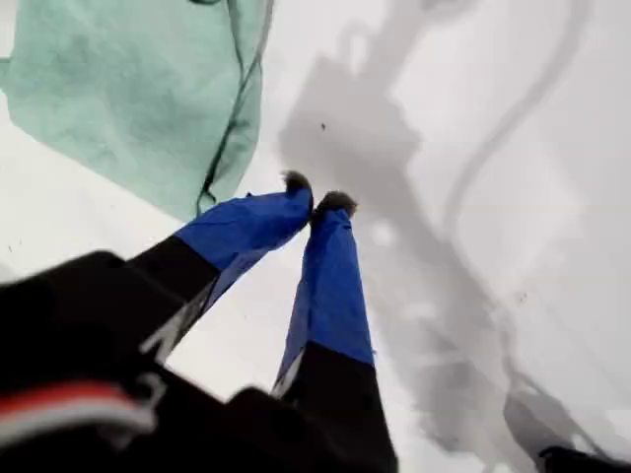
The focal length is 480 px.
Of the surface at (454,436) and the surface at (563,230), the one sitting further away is the surface at (454,436).
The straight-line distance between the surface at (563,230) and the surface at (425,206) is 6.9 cm.
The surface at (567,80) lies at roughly 22.3 cm from the camera.
